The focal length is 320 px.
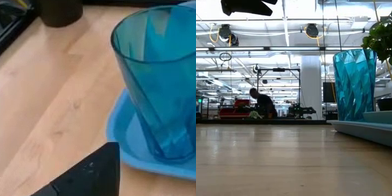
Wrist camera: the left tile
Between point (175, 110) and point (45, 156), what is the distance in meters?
0.19

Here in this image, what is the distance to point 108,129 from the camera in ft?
1.30

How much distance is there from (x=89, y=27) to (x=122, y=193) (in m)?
0.35

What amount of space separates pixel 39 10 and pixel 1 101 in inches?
7.84

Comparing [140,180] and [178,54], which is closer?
[178,54]

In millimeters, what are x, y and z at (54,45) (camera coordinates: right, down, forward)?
(-74, -93, 597)

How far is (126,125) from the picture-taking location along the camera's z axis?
16.21 inches

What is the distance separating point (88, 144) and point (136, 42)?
16.0 cm

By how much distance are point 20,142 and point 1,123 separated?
0.05 metres

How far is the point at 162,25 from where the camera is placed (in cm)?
31.3

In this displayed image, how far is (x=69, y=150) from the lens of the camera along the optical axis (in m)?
0.42

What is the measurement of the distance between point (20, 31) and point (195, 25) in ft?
1.41

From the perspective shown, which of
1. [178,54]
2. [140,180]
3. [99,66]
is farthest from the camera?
[99,66]

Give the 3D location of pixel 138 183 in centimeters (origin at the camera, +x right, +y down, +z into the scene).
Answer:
(4.6, 9.5, 35.8)

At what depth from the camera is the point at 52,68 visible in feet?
1.80

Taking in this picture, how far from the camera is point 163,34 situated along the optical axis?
0.32m

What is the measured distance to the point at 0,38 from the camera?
0.62m

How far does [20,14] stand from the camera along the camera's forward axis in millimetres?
659

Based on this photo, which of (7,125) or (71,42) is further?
(71,42)

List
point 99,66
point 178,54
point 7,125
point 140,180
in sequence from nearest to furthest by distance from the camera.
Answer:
point 178,54 < point 140,180 < point 7,125 < point 99,66

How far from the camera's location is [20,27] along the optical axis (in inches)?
25.53

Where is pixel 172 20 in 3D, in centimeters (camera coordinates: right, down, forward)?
(7.2, -7.5, 30.7)

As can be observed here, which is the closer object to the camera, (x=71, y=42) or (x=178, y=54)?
(x=178, y=54)
